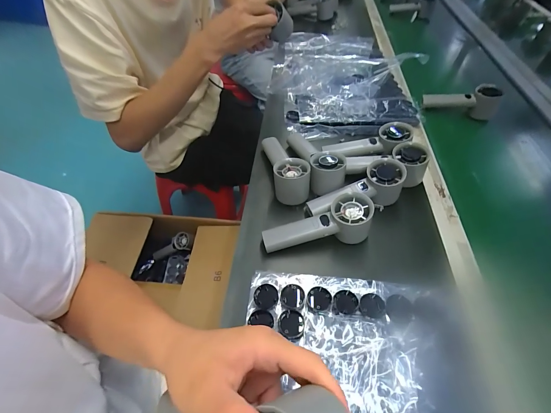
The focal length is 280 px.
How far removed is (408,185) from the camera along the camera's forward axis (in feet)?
1.587

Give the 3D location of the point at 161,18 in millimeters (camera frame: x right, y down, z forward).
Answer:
(-243, -399, 597)

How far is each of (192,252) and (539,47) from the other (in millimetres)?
1489

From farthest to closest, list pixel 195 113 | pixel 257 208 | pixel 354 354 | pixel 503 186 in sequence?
pixel 503 186
pixel 195 113
pixel 257 208
pixel 354 354

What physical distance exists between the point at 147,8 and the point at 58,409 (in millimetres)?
648

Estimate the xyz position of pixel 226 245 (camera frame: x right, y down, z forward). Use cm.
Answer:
(-16.5, 13.1, 93.8)

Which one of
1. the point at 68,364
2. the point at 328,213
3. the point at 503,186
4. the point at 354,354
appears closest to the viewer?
the point at 68,364

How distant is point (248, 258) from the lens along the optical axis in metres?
0.405

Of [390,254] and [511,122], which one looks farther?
[511,122]

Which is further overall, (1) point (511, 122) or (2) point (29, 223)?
(1) point (511, 122)

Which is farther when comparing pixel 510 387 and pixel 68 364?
pixel 510 387

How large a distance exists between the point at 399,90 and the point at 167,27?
21.90 inches

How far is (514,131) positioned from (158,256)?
6.907 ft

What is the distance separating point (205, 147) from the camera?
85.3 cm

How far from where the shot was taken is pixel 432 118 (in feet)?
2.242

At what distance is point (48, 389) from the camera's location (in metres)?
0.235

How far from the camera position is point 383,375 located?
29.5 centimetres

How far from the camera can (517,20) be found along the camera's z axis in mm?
1139

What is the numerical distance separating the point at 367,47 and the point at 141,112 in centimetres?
61.6

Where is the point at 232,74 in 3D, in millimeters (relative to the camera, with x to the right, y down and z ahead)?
(-178, -551, 1176)

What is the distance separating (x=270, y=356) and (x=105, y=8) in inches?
22.97

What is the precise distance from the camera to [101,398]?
287 mm

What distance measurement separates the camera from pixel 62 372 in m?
0.251
